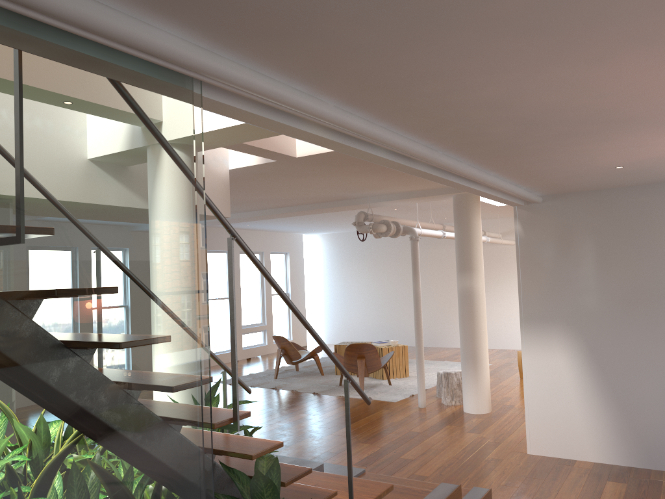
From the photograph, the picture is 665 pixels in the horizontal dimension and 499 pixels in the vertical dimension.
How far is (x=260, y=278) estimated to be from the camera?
13146mm

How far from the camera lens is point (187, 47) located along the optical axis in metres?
1.54

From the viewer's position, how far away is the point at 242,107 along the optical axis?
6.49ft

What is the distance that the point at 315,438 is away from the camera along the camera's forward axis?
6.04 m

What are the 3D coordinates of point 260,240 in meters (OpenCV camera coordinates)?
(-1.65, -0.20, 13.11)

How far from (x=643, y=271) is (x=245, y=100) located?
161 inches

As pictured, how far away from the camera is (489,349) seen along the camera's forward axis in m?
12.4

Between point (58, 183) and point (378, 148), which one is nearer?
point (58, 183)

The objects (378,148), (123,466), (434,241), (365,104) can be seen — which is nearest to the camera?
(123,466)

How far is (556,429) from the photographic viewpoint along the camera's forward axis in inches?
202

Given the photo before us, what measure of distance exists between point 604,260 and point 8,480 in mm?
4837

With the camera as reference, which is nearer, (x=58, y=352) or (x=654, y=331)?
(x=58, y=352)

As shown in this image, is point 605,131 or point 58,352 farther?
point 605,131

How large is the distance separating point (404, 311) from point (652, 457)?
8835 millimetres

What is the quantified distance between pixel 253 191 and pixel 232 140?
117 inches

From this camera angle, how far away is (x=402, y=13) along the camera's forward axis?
147 cm

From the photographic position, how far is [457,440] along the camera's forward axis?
5783mm

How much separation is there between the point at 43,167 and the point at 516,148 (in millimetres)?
2527

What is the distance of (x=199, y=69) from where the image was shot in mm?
1610

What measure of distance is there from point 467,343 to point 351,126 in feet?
16.7

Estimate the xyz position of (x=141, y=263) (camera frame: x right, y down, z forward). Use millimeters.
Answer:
(-496, 36, 1500)

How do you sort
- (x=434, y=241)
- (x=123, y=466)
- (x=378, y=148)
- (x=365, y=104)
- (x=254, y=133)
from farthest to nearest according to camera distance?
1. (x=434, y=241)
2. (x=254, y=133)
3. (x=378, y=148)
4. (x=365, y=104)
5. (x=123, y=466)

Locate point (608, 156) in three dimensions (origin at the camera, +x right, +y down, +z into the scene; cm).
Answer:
(169, -56, 351)
